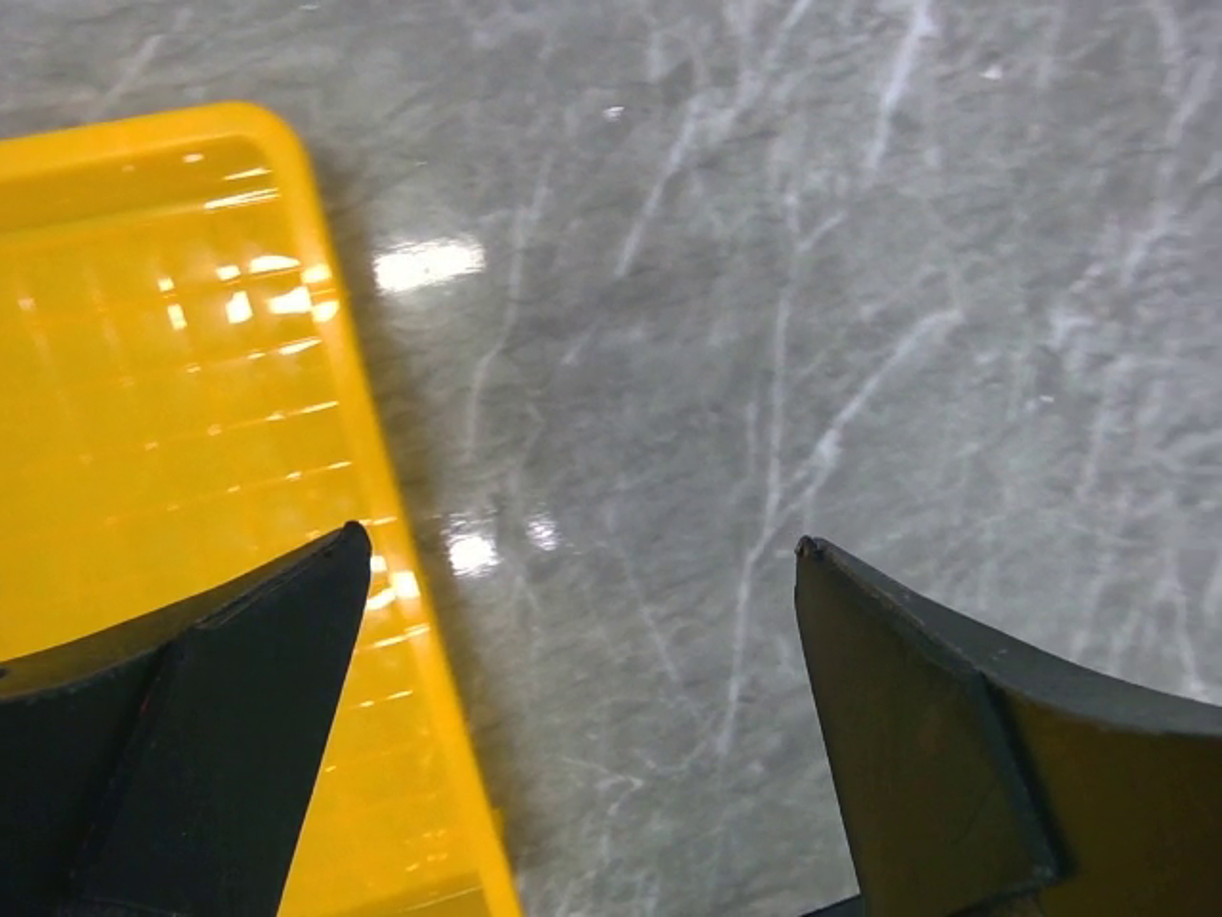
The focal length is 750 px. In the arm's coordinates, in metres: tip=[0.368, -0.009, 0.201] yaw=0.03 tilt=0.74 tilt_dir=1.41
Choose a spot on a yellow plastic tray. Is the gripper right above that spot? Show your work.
Yellow plastic tray: at (188, 428)
Going straight down, the gripper lands at: (526, 435)
Error right in the picture ≈ -0.140 m
Error up in the picture ≈ 0.005 m
Picture right, in the arm's axes = (cos(yaw), sin(yaw)) = (cos(0.03), sin(0.03)) = (1.000, 0.030)
Picture up, in the arm's axes = (-sin(yaw), cos(yaw)) = (-0.030, 1.000)
Move = error right * picture right + error up * picture up = -0.140 * (1.000, 0.030) + 0.005 * (-0.030, 1.000) = (-0.140, 0.001) m
Target = tip + move = (0.368, -0.009) + (-0.140, 0.001) = (0.228, -0.008) m
Distance to move = sqrt((-0.140)^2 + 0.001^2) = 0.140 m
Lined up (within 0.02 m)? 0.140 >= 0.02, so no
